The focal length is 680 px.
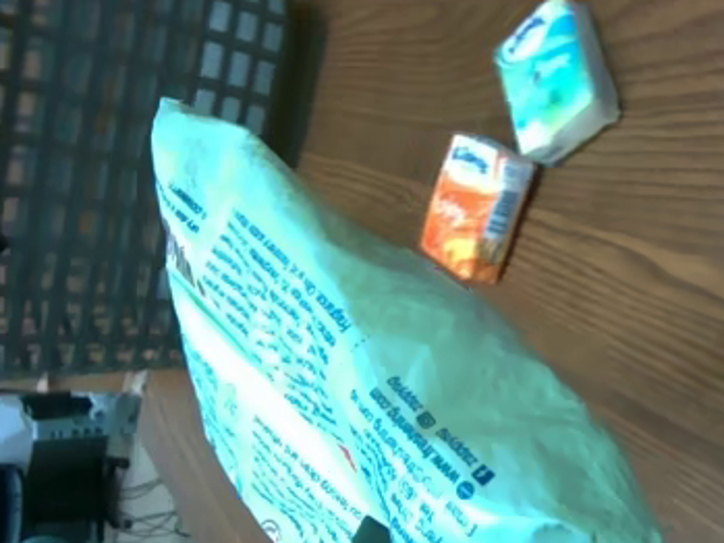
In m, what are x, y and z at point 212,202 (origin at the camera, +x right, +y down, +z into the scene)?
(-0.023, -0.011, 0.109)

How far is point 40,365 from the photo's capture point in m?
0.547

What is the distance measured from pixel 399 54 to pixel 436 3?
4.9 centimetres

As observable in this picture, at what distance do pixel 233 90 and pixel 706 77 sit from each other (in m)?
0.383

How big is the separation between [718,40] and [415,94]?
0.757 ft

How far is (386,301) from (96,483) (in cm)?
341.2

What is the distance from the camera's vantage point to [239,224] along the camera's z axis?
10.5 centimetres

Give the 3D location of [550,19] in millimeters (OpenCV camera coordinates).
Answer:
(98, -130, 343)

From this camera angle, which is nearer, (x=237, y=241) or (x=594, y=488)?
(x=594, y=488)

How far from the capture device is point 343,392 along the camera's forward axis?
85 millimetres

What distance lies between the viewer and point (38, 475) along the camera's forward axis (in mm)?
3036

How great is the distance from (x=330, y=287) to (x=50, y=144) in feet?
1.566

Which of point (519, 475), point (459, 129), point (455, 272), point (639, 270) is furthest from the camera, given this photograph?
point (459, 129)

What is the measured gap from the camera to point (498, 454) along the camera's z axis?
73mm

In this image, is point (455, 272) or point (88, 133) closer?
point (455, 272)

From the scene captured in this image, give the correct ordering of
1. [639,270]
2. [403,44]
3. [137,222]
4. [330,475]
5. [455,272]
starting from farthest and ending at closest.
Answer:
[137,222]
[403,44]
[455,272]
[639,270]
[330,475]

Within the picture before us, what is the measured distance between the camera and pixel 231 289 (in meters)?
0.109

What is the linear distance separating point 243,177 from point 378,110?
1.408 ft

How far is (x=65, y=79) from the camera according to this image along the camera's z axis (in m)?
0.504

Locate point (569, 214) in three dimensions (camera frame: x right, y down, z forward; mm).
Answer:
(110, -30, 348)

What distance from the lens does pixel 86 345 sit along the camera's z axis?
22.11 inches

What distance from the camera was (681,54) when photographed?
30.3 centimetres
